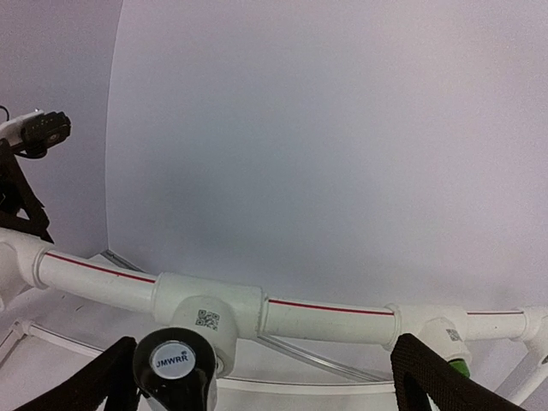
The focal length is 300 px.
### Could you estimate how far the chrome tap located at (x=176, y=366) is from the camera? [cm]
Somewhere near 8.3 centimetres.

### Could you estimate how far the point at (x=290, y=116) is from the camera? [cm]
Somewhere near 49.9 centimetres.

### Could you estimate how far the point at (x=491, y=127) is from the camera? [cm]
Somewhere near 36.4 centimetres.

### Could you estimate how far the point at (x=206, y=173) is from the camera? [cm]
Somewhere near 60.0 centimetres.

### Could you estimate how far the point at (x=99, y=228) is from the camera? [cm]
Somewhere near 77.8 centimetres.

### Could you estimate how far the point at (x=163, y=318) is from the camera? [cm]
Somewhere near 15.2 centimetres.

